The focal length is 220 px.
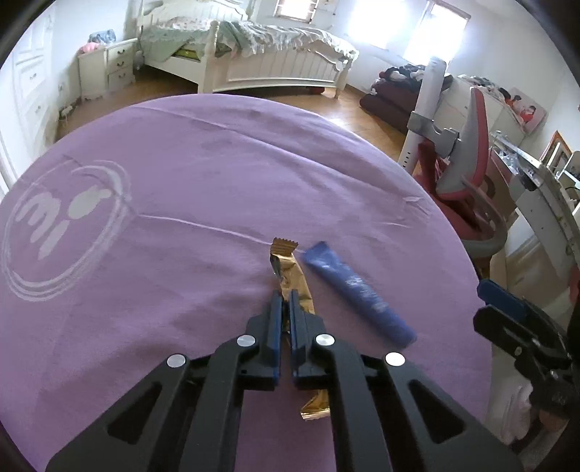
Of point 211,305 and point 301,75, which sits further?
point 301,75

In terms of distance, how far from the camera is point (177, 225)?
140 mm

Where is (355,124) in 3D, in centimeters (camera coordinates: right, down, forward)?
(67.1, -111.8, 184.1)

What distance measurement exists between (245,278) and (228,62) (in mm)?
1616

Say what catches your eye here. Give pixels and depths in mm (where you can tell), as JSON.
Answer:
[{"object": "purple cloth", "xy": [182, 202], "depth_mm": 152}, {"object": "pale circular logo", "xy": [65, 224]}, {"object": "blue tube-shaped packet", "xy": [356, 287], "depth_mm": 139}, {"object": "gold wrapper", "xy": [290, 269], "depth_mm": 132}]

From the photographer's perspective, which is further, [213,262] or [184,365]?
[213,262]

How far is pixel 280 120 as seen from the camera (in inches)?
10.06

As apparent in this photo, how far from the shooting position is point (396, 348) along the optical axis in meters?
0.124

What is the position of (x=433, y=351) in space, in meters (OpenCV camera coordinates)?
(0.111, 0.081, 0.124)

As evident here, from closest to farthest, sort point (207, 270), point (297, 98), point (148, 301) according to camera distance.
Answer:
point (148, 301), point (207, 270), point (297, 98)

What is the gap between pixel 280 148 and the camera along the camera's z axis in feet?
0.727

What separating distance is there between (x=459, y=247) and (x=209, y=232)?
0.263m

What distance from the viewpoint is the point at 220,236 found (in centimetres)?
14.4

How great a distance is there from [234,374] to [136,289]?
8.7cm

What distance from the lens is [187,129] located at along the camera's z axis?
205 millimetres

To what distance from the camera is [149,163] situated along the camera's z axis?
0.165 meters

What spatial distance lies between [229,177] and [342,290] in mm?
126

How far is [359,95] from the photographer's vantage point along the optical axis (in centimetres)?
273.1
